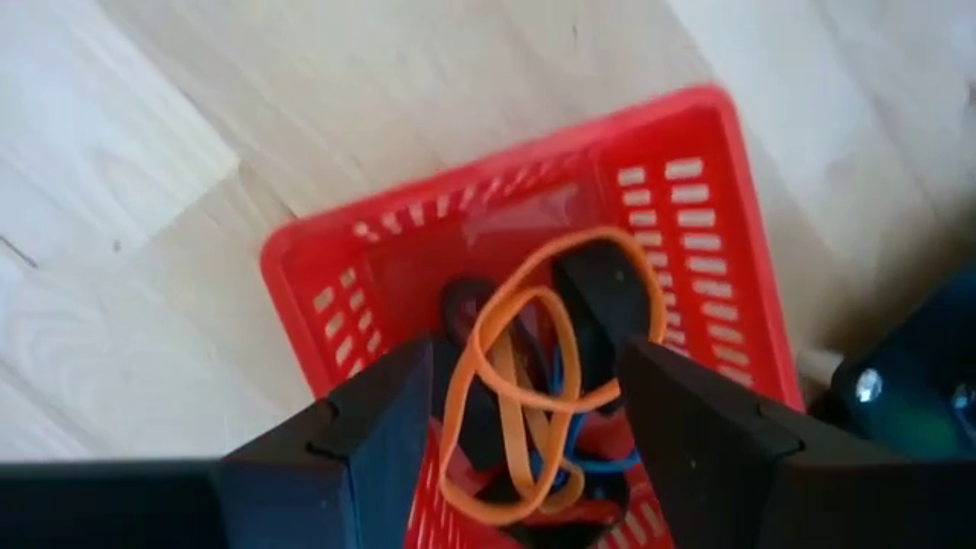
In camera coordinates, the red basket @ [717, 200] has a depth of 12.6 centimetres.
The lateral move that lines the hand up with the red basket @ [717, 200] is 4.8 centimetres right.
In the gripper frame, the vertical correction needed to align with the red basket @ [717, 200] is 2.8 centimetres up.
